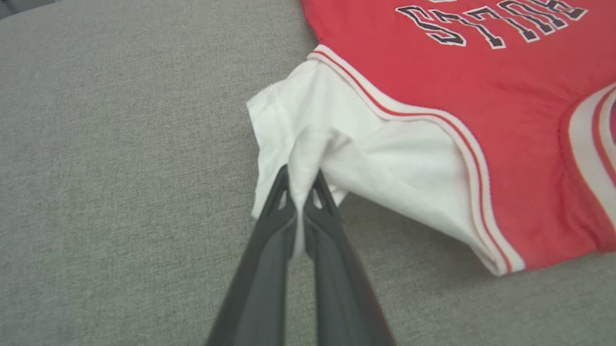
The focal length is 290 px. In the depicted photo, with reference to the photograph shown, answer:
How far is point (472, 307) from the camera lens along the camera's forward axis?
13.9 cm

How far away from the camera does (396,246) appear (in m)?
0.148

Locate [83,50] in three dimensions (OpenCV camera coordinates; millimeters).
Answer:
(-180, -98, 210)

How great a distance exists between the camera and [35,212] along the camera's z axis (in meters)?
0.147

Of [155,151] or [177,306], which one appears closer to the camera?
[177,306]

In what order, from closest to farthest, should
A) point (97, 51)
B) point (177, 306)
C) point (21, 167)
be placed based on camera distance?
1. point (177, 306)
2. point (21, 167)
3. point (97, 51)

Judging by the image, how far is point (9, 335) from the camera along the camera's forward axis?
12.1 cm

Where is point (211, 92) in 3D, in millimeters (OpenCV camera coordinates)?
(-65, -55, 189)

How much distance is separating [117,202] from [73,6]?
23.7 cm

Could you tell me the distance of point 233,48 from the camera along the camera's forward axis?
211 mm

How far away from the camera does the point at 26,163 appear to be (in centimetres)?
16.1

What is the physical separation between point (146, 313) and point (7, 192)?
11.6cm

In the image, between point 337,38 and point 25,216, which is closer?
point 25,216

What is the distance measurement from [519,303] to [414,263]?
0.164ft

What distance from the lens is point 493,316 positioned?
138 mm

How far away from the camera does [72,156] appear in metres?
0.163

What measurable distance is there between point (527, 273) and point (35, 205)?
0.259 meters

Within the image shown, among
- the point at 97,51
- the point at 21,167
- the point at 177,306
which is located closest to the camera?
the point at 177,306

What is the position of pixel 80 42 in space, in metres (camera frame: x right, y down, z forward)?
(-0.188, -0.108, 0.216)

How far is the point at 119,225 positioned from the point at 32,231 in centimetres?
4.9

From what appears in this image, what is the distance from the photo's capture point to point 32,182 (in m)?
0.155

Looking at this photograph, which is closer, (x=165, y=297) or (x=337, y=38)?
(x=165, y=297)

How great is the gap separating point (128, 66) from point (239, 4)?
111 millimetres
